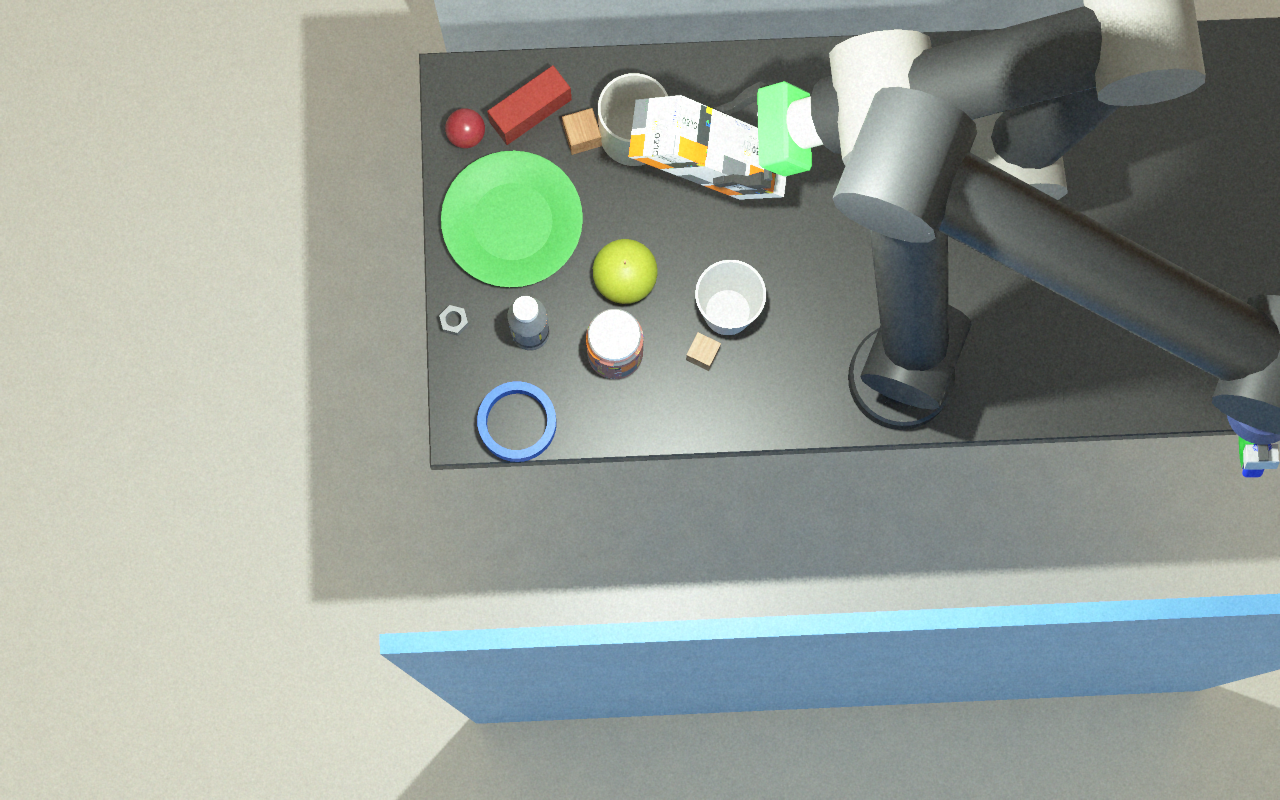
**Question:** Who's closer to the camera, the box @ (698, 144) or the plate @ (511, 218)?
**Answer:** the box

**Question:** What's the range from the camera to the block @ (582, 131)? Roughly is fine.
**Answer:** 9 ft

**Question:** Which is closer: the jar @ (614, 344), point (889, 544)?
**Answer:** the jar @ (614, 344)

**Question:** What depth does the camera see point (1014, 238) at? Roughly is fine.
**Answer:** 7 ft

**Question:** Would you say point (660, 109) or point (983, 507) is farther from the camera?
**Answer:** point (983, 507)

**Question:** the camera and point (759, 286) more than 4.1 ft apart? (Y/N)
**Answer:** Y

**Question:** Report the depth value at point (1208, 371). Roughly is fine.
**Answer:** 7 ft

